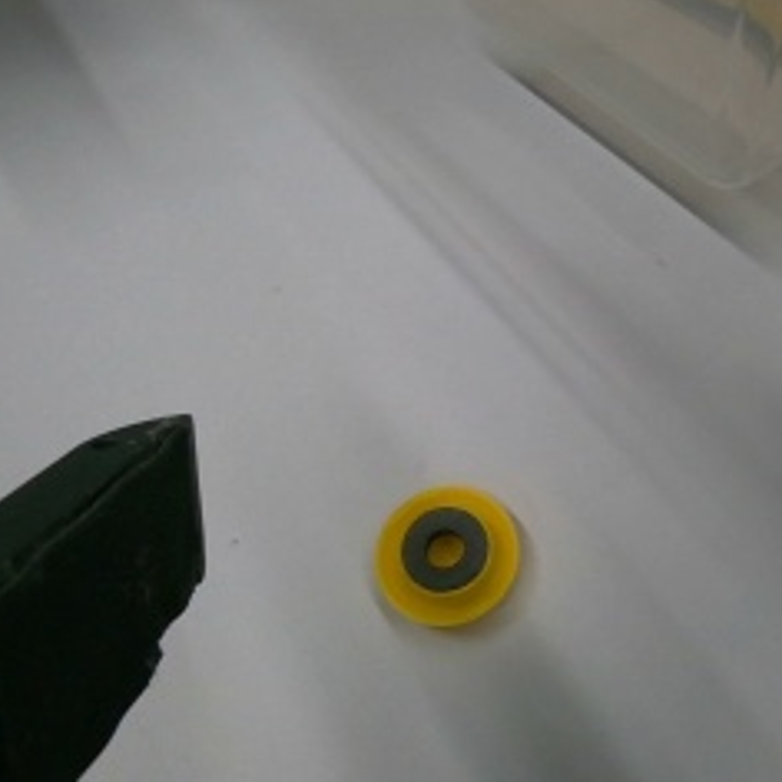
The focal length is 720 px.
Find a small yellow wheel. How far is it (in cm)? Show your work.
Position in the image: (448, 541)
Edges: (376, 556), (518, 556)
Apparent span = 518 − 376 = 142 px
True span ≈ 3.0 cm
Distance from the camera = focal length × true span ÷ apparent span = 720 × 3.0 ÷ 142 = 15.2 cm
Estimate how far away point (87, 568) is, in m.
0.07
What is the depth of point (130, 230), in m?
0.22
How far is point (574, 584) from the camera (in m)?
0.15
